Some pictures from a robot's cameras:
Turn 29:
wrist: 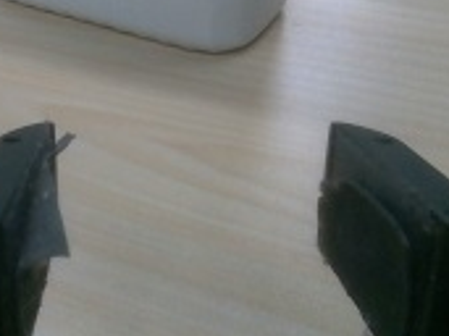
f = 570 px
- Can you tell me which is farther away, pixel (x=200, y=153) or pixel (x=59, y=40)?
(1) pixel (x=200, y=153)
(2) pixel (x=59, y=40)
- (2)
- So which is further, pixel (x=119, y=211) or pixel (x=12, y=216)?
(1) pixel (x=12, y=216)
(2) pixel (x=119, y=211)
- (2)
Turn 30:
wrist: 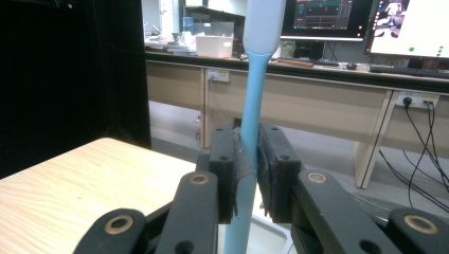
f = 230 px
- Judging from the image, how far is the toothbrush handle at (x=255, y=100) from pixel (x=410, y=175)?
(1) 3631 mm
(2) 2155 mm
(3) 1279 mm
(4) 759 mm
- (2)
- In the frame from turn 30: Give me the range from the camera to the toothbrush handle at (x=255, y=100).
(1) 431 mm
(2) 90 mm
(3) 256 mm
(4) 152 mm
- (2)
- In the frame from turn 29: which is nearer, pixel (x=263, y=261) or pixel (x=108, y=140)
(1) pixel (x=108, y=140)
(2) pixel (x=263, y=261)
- (2)
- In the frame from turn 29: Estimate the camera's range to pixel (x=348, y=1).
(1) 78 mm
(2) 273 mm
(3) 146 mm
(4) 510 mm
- (2)
